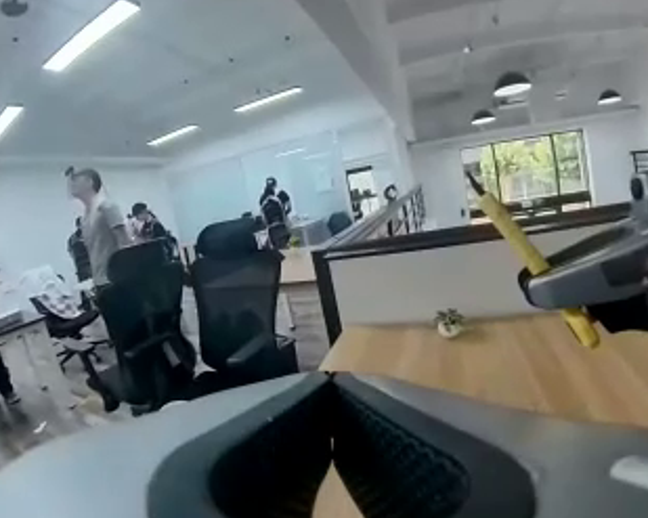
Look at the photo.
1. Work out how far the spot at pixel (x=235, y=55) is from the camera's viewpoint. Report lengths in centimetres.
440.3 cm
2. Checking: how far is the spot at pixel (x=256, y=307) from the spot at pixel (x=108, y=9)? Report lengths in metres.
2.376 m
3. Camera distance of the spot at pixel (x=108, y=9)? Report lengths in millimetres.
1649 mm
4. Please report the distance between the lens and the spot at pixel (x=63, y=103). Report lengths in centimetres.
417.2 cm
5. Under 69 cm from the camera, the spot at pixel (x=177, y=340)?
nope
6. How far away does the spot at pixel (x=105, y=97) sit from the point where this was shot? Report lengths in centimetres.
452.2 cm
